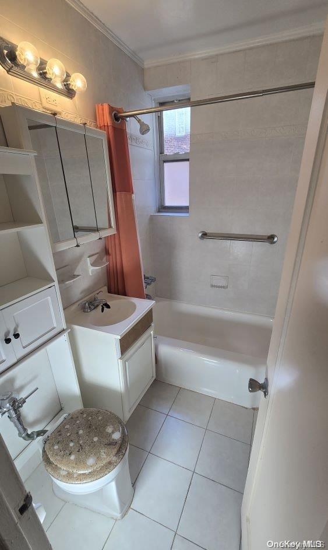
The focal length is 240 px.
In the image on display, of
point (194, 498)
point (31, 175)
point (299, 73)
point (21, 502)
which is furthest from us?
point (299, 73)

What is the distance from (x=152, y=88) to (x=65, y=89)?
1.06 m

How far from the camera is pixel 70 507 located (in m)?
1.24

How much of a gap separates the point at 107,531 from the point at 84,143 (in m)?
2.05

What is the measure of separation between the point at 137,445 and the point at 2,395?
91 cm

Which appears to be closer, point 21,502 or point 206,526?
point 21,502

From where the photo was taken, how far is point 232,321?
2410mm

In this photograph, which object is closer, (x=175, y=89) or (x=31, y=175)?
(x=31, y=175)

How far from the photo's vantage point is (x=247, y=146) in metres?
1.92

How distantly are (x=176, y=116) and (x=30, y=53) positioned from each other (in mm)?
1504

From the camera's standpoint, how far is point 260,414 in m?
0.93

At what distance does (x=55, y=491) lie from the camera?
1.29 m

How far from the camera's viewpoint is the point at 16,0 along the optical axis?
1.07 m

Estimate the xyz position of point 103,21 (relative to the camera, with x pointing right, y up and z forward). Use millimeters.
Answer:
(-381, 1593, 1498)

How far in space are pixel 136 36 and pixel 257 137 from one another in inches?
44.0

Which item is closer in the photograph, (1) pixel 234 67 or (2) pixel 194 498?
(2) pixel 194 498

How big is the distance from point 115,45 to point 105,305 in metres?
1.81

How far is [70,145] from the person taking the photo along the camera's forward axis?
135 centimetres

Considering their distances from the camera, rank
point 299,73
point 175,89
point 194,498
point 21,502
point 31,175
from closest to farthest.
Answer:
point 21,502 < point 31,175 < point 194,498 < point 299,73 < point 175,89

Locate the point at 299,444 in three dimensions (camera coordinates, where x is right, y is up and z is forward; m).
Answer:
(0.28, -0.35, 0.49)

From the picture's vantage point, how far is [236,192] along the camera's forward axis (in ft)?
6.76

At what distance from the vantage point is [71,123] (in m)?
1.29

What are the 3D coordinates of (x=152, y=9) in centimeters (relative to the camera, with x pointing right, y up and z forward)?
(-7, 157, 142)
